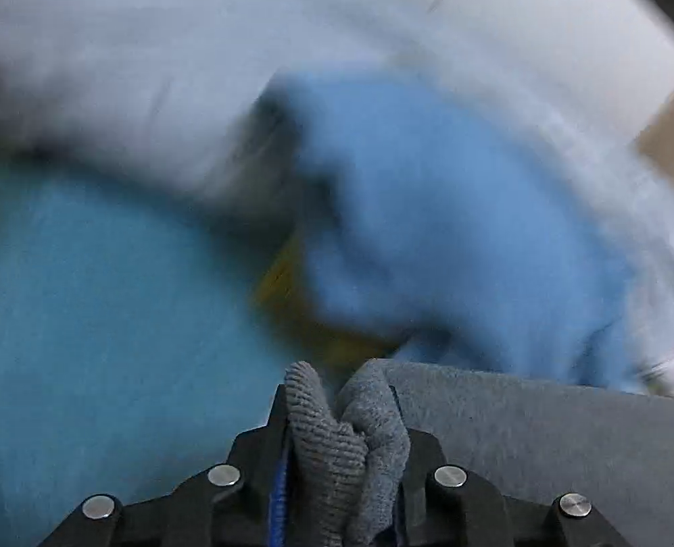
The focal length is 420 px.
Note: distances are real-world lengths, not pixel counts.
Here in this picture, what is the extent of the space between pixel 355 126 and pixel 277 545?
203mm

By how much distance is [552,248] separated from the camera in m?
0.244

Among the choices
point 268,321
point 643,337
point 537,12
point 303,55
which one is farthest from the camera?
point 537,12

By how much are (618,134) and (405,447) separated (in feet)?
6.111

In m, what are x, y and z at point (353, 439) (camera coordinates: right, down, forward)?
(0.004, 0.037, 0.087)

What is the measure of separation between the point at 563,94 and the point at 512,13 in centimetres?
38.5

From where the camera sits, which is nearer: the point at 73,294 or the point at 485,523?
the point at 485,523

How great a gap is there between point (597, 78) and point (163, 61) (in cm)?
164.3

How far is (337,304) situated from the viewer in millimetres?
213

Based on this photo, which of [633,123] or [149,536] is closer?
[149,536]

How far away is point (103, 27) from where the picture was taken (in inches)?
8.19

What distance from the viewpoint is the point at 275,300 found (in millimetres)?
245

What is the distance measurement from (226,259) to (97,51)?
16.3 cm

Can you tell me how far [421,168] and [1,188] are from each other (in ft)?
0.887

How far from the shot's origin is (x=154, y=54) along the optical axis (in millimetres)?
227

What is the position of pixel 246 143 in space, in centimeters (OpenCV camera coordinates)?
(-5.7, -8.2, 24.8)

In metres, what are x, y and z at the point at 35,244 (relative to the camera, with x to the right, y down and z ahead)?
(-0.177, -0.019, 0.197)

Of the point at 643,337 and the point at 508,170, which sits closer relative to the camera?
the point at 508,170

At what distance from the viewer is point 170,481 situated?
0.162 metres

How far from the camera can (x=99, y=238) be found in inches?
8.68

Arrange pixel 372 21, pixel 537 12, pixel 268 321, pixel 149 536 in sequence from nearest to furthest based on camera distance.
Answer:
1. pixel 149 536
2. pixel 268 321
3. pixel 372 21
4. pixel 537 12

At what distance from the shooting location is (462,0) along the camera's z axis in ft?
3.828

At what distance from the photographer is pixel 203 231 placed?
0.257 meters
